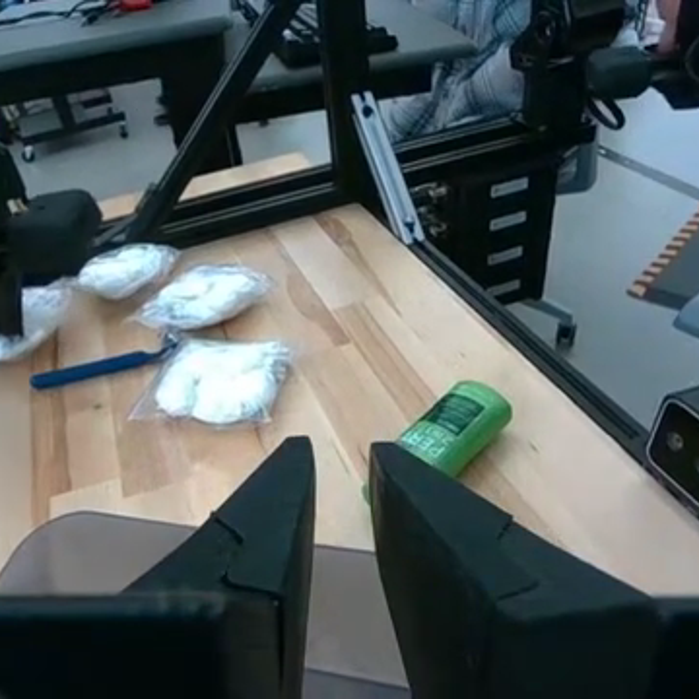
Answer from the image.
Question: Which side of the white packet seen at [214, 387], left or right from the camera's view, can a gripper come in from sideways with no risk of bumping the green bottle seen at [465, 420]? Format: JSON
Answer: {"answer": "left"}

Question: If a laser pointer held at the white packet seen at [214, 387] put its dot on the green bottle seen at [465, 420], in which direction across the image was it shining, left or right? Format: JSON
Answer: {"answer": "right"}

